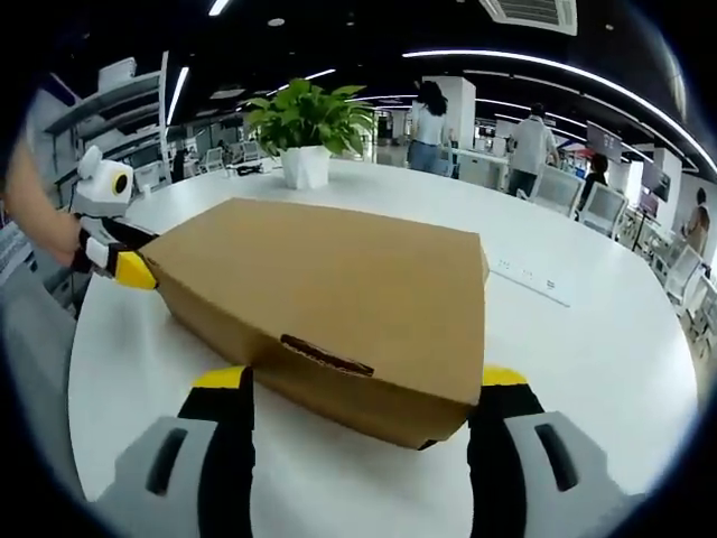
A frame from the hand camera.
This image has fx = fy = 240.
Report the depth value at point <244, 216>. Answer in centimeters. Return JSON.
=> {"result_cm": 20.4}
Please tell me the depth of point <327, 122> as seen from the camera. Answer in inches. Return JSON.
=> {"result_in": 22.0}
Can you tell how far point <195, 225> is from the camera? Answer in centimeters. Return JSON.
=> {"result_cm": 19.5}
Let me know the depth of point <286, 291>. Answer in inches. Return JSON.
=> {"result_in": 4.5}
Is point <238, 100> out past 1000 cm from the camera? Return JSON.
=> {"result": false}
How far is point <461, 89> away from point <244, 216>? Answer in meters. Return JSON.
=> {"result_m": 5.645}
